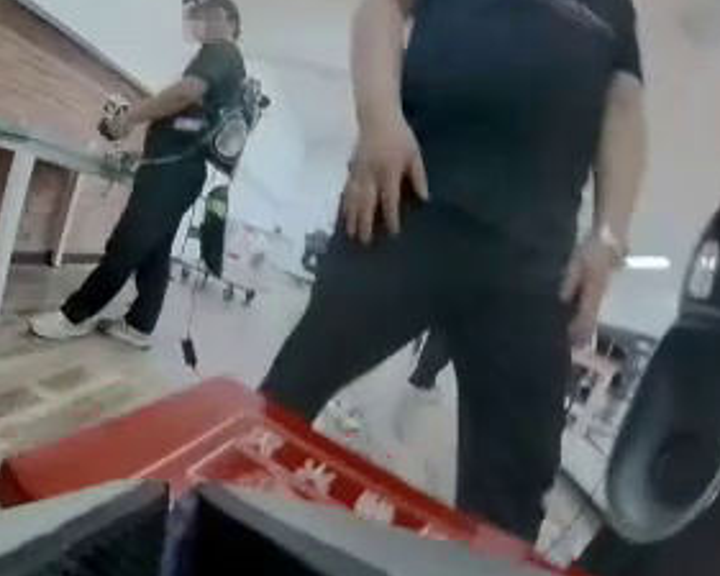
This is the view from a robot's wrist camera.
<question>how far away is the point at 101,211 from the camera in this shot
Write numbers in words.</question>
<answer>Eight feet.</answer>
<question>What is the distance between the red box at 247,462 and the point at 83,134, measured point to point? Write numbers in words.</question>
<answer>Nine feet.</answer>
<question>Let me know whether the red box at 247,462 is farther from the camera than 1 foot. Yes or no?</question>
<answer>No.</answer>
<question>Tell me how far it is between the point at 101,211 and the point at 408,236. Write numbers in words.</question>
<answer>Nine feet.</answer>
<question>How far is the point at 83,134 from where the picture was taken? Write numbers in words.</question>
<answer>Six feet.</answer>
